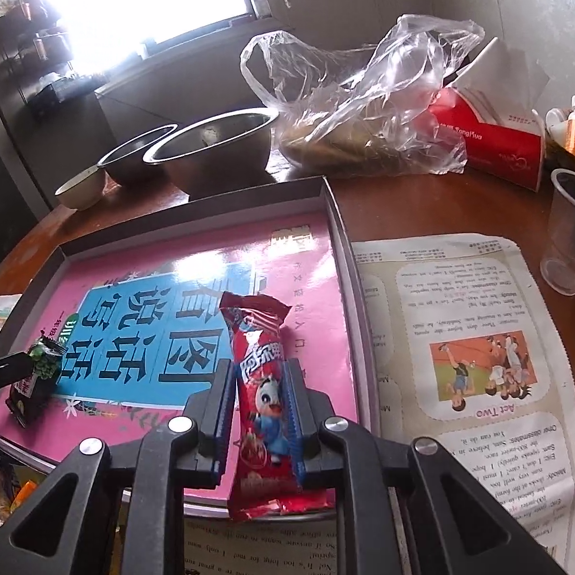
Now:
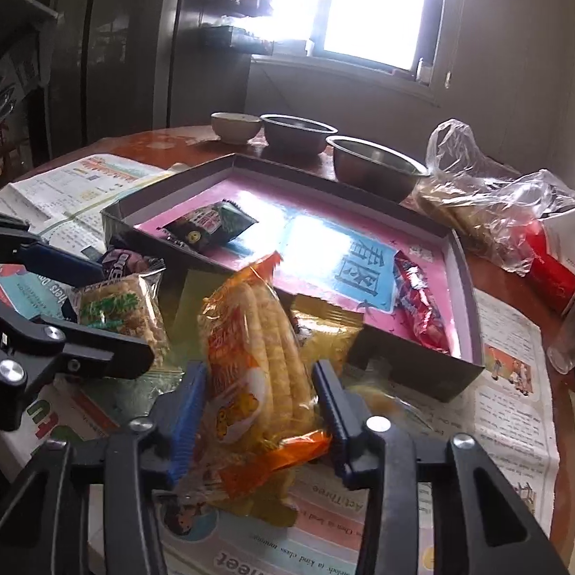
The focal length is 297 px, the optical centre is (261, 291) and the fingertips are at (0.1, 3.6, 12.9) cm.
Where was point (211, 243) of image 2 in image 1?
[44, 397]
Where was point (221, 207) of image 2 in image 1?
[30, 356]
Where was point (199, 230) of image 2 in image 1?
[20, 397]
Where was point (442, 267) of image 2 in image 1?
[328, 243]
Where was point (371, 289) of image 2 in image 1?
[207, 369]
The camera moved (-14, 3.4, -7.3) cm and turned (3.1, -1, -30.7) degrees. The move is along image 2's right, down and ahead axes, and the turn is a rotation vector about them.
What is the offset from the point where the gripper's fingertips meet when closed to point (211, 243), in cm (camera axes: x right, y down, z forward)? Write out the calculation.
In image 1: (44, 397)
Lens distortion: too large to triangulate
Estimated depth: about 23.2 cm
Right of the camera = (x - centre x) * depth / focal length = (211 - 261) * 23.2 / 297 = -3.9 cm
Down from the camera = (y - centre y) * depth / focal length = (243 - 291) * 23.2 / 297 = -3.7 cm
Offset = (right, down, depth) - fingertips = (-3.9, -3.7, 23.2) - (0.1, 3.6, 12.9) = (-4.0, -7.3, 10.3) cm
Between the fingers? no
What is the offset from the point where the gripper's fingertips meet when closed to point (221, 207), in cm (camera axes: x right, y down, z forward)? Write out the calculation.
In image 1: (30, 356)
Lens distortion: too large to triangulate
Estimated depth: about 24.8 cm
Right of the camera: about -3.4 cm
Down from the camera: about -7.2 cm
Offset = (right, down, depth) - fingertips = (-3.4, -7.2, 24.8) - (0.1, 3.6, 12.9) = (-3.5, -10.8, 11.9) cm
Between the fingers? no
